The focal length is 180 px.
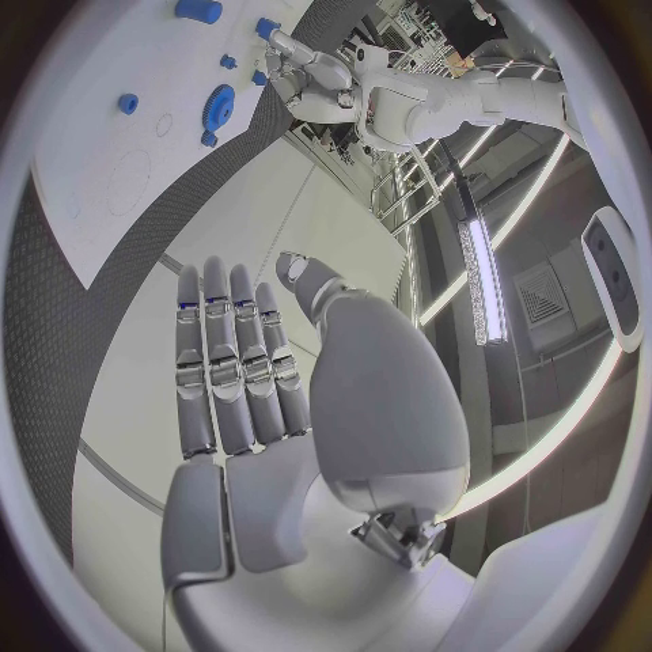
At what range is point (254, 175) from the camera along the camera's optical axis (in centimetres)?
103.7

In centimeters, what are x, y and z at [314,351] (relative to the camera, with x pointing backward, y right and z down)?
(-105.9, -2.9, 11.4)

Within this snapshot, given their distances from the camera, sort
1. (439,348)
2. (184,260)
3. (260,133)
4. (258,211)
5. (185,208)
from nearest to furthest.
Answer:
1. (185,208)
2. (260,133)
3. (184,260)
4. (258,211)
5. (439,348)

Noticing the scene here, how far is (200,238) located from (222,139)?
82.8 centimetres

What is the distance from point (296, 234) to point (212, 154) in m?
0.975

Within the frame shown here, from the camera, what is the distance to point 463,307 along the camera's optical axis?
6.217 ft

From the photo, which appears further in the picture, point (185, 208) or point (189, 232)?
point (189, 232)

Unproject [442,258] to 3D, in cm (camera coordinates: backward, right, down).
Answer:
(-229.7, 181.4, -80.5)

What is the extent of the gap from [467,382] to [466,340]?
0.406m

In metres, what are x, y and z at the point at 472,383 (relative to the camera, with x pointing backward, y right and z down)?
(-1.607, 1.710, 0.513)

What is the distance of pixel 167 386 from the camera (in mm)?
747

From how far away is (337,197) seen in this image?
123.8cm

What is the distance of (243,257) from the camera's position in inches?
41.79

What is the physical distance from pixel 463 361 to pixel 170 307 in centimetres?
271.5

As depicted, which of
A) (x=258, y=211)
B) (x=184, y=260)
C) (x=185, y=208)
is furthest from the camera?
(x=258, y=211)

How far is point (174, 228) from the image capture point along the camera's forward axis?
11.29 inches

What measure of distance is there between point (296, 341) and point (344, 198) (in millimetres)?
917

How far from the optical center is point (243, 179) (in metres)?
1.005

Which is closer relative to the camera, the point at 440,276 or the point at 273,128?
the point at 273,128

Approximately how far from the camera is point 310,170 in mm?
1191

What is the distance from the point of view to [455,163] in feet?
1.617

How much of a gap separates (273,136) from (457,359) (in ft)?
8.044
